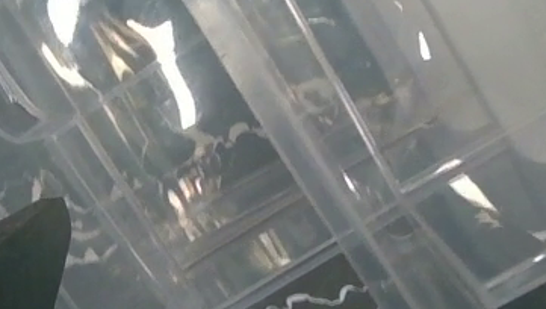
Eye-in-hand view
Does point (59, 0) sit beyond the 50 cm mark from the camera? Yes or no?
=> No.
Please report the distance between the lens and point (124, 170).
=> 29.0 cm.
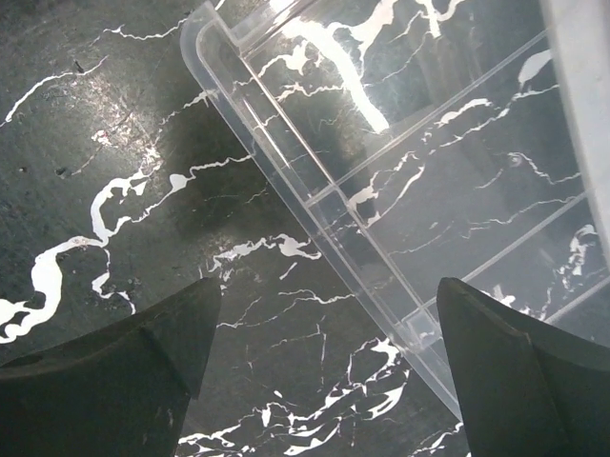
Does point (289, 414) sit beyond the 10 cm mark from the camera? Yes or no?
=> Yes.
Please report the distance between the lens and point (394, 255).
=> 20.3 cm.
